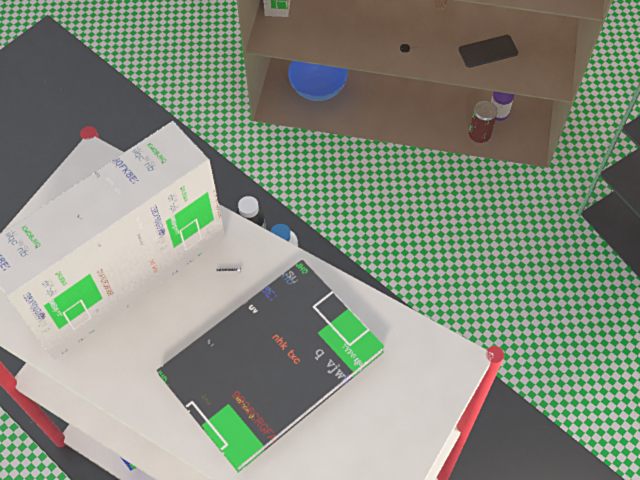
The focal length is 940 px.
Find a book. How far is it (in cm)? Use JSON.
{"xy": [270, 364], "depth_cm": 89.4}
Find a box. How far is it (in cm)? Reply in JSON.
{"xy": [110, 239], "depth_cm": 82.7}
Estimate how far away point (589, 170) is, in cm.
269.5
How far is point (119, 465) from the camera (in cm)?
134.3
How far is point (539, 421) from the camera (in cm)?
138.2
